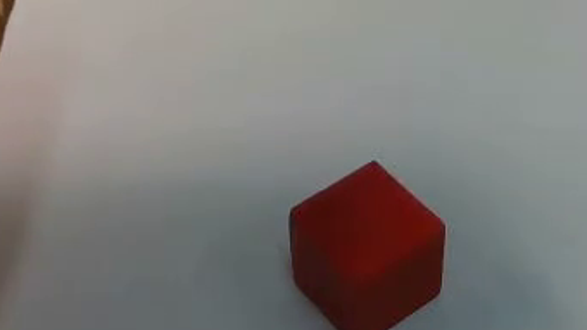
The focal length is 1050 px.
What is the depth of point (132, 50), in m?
0.60
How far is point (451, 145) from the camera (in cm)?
55.5
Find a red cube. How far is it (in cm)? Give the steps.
Pixel: (368, 246)
Edges: (325, 188), (410, 312)
Span in pixels = √((410 − 325)² + (312 − 188)²) = 150 px
Physical span ≈ 6.8 cm
Distance from the camera = focal length × physical span / span in pixels = 1050 × 6.8 / 150 = 47.6 cm
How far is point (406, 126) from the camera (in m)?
0.56
